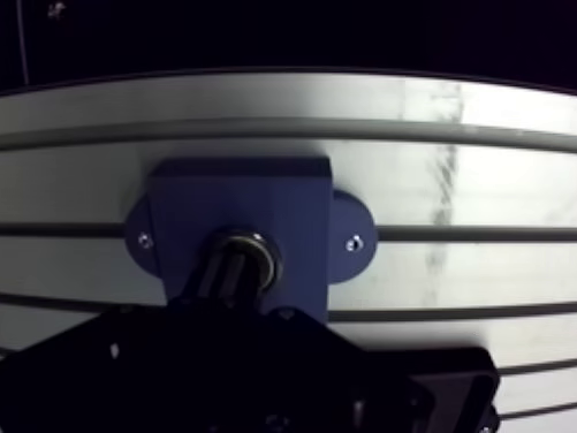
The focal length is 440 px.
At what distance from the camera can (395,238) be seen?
8.21 inches

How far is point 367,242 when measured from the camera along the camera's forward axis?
196 millimetres

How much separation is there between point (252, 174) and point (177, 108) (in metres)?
0.05

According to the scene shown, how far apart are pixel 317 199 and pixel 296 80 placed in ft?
0.17

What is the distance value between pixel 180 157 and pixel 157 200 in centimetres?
2.6

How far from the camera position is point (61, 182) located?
20.1 cm

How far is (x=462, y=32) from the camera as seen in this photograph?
16.7cm

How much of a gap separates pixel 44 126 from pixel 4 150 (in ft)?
0.11

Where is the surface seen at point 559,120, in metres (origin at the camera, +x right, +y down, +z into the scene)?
(0.126, -0.046, 0.176)

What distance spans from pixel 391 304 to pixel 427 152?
0.271 feet

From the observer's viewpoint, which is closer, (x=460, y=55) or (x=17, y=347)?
(x=460, y=55)

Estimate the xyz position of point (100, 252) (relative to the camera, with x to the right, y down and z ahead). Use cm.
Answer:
(-9.9, 1.9, 21.7)

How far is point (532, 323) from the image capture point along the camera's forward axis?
0.746 feet

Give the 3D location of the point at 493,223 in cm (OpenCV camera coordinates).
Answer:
(10.0, 0.3, 20.0)

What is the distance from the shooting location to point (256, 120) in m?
0.19

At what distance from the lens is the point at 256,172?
0.18 m

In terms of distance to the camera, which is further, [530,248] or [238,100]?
[530,248]

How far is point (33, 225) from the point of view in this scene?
0.716 ft

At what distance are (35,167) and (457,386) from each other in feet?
0.88

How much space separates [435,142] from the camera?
0.608 feet

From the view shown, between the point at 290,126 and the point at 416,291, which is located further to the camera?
the point at 416,291

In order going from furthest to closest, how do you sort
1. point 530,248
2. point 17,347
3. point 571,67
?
point 17,347, point 530,248, point 571,67

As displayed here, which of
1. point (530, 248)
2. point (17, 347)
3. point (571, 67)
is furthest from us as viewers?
point (17, 347)
